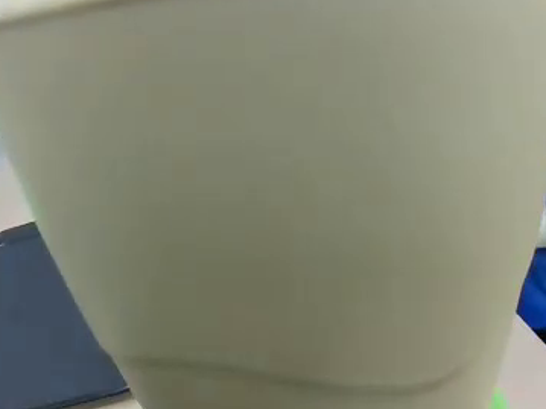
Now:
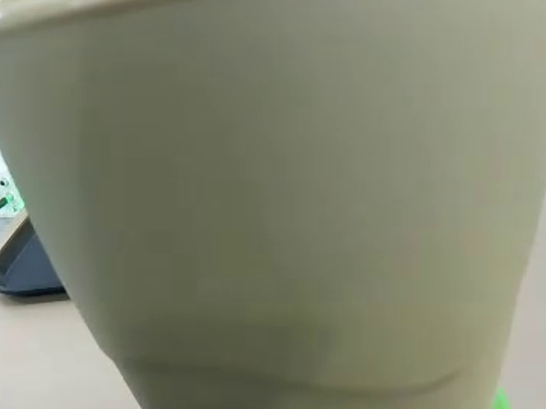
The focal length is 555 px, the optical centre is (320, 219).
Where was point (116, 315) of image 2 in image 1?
on the gripper
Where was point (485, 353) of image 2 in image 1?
on the gripper
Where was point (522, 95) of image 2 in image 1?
on the gripper
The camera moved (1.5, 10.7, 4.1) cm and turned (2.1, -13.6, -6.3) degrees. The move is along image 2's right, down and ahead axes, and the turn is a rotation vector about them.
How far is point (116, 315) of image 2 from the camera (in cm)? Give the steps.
In image 1: it moves with the camera, so can't triangulate
Depth ≈ 6.9 cm
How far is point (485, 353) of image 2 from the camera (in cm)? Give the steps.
In image 1: it moves with the camera, so can't triangulate
Depth ≈ 8.0 cm
